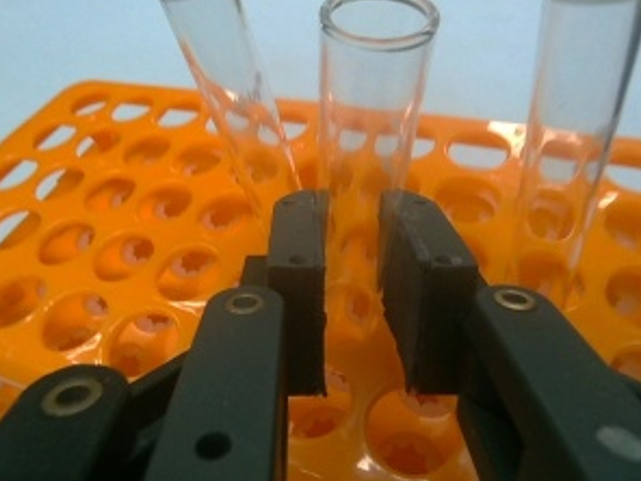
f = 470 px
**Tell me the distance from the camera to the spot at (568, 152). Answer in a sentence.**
The distance between the camera and the spot at (568, 152) comes out to 9.2 cm.

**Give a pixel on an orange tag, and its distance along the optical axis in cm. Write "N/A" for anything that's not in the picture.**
N/A

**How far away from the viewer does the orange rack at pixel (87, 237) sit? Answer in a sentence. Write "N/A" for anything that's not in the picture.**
The picture puts the orange rack at pixel (87, 237) at a depth of 14.8 cm.

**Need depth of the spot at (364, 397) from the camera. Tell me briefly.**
The depth of the spot at (364, 397) is 10.1 cm.

